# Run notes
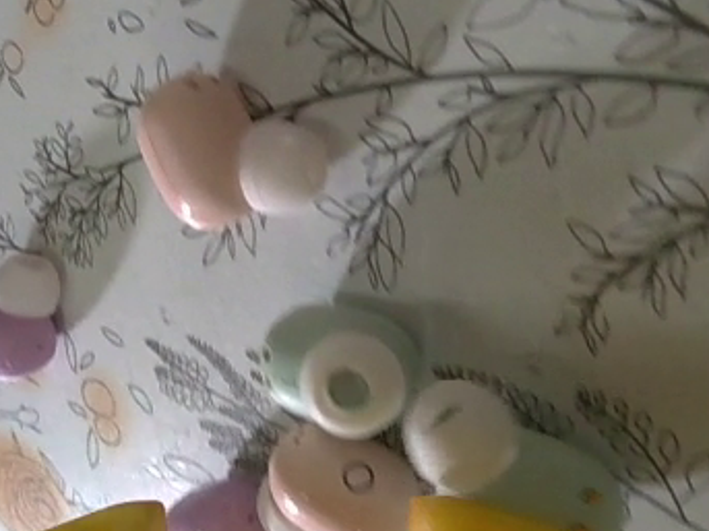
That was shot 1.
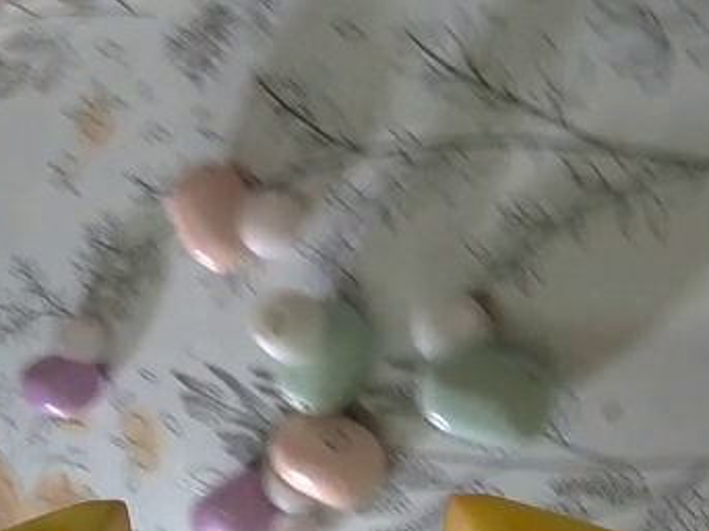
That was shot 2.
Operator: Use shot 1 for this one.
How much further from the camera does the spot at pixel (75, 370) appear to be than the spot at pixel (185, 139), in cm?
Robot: 4.8
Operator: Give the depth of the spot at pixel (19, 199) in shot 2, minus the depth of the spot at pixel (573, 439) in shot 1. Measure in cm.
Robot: 9.5
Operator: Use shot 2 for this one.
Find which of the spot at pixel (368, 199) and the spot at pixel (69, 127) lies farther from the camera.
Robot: spot at pixel (69, 127)
